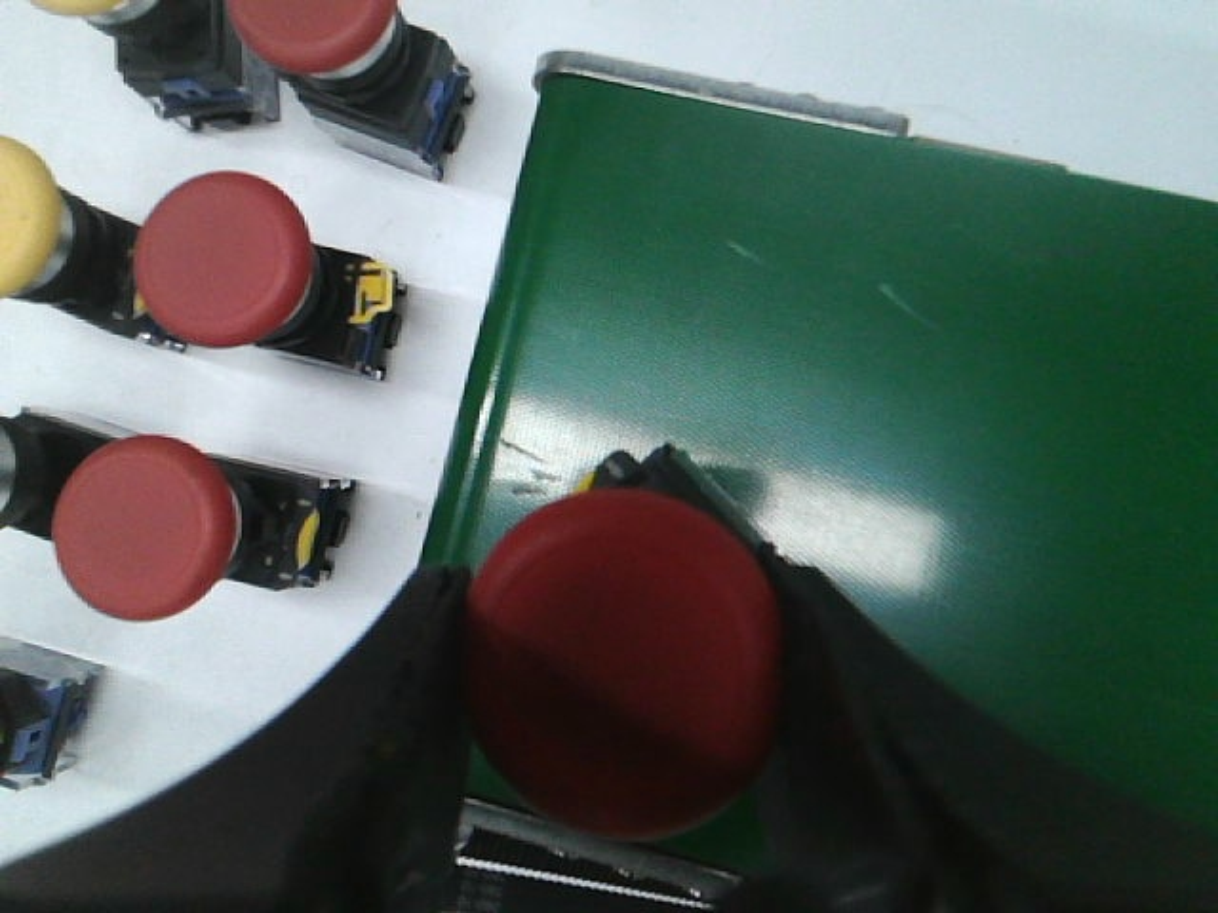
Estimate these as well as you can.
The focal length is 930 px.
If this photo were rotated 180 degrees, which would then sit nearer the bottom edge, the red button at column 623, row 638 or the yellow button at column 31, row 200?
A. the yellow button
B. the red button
A
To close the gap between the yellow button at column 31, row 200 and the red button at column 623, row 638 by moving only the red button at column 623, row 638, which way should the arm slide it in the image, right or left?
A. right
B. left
B
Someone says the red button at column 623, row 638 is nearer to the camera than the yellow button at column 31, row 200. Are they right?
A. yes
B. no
A
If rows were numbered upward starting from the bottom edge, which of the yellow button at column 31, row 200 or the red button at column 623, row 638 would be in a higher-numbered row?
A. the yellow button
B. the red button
A
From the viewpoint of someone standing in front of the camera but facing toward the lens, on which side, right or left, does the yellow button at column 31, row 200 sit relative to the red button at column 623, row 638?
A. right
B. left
A
